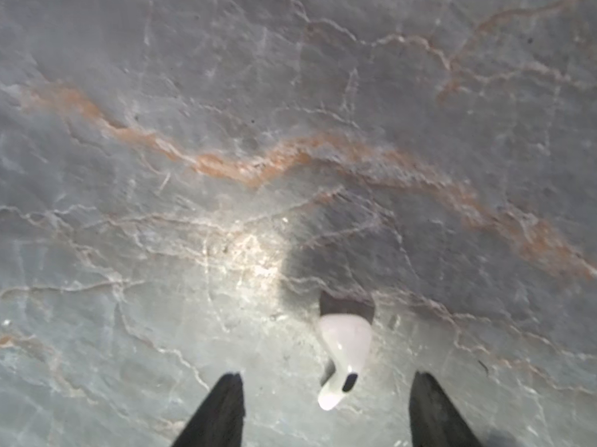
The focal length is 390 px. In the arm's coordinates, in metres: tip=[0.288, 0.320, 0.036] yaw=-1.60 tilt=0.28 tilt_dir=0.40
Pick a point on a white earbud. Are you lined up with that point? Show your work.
White earbud: pixel (344, 328)
Where the gripper would land: (332, 348)
Offset right in the picture ~ 0.004 m
Offset up in the picture ~ 0.005 m
Picture right, in the arm's axes = (cos(yaw), sin(yaw)) = (cos(-1.60), sin(-1.60)) = (-0.029, -1.000)
Picture up, in the arm's axes = (-sin(yaw), cos(yaw)) = (1.000, -0.029)
Move = offset right * picture right + offset up * picture up = 0.004 * (-0.029, -1.000) + 0.005 * (1.000, -0.029) = (0.005, -0.004) m
Target = tip + move = (0.288, 0.320) + (0.005, -0.004) = (0.293, 0.316) m
Distance to move = sqrt(0.005**2 + (-0.004)**2) = 0.006 m
Lined up (within 0.02 m)? 0.006 < 0.02, so yes
